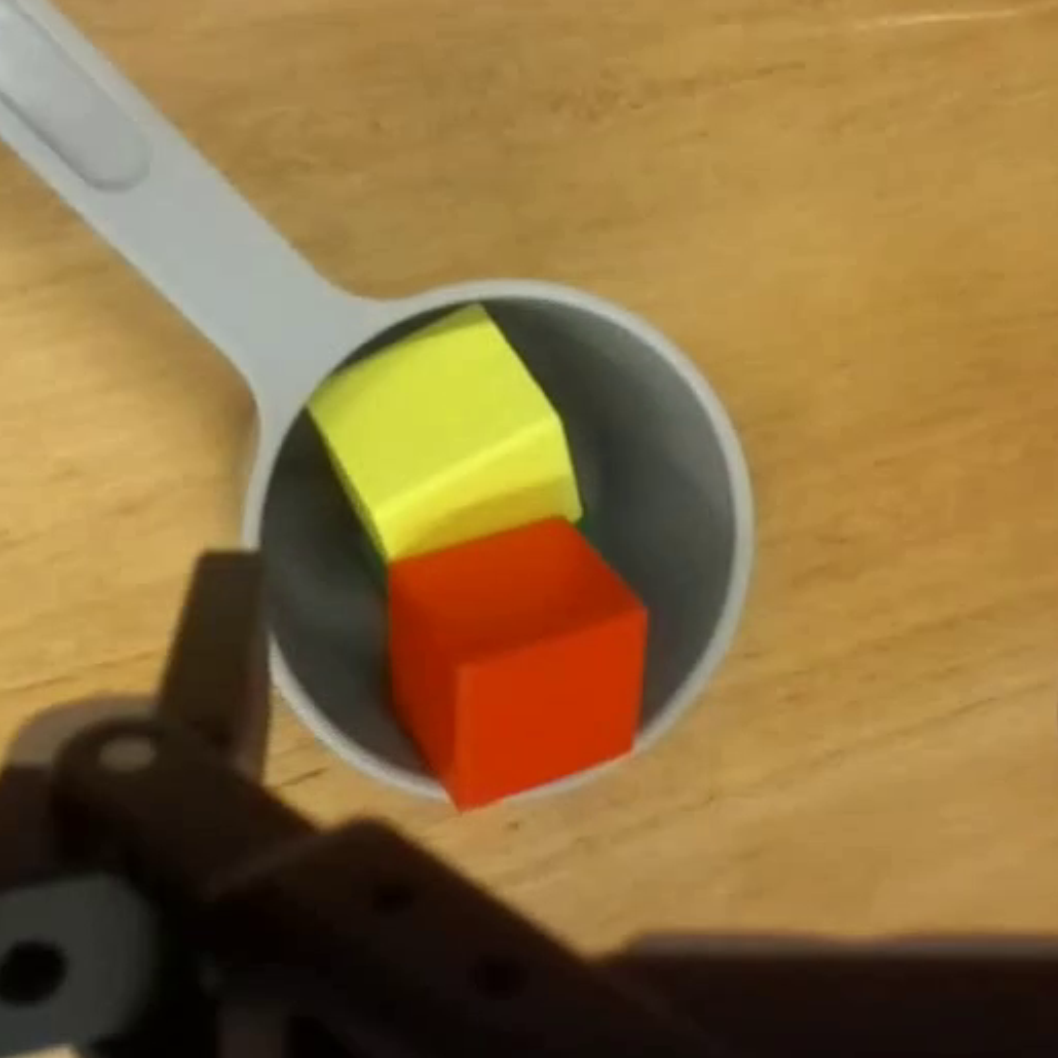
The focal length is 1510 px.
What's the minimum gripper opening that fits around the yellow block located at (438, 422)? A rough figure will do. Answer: Around 3 centimetres across.
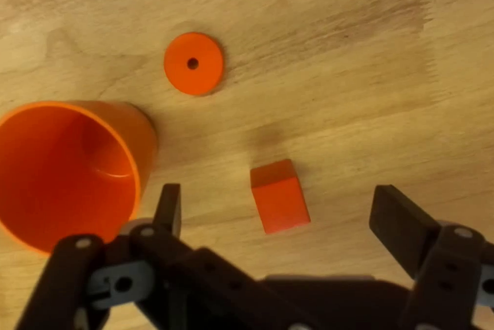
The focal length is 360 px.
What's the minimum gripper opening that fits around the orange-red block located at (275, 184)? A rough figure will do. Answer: Around 3 centimetres across.
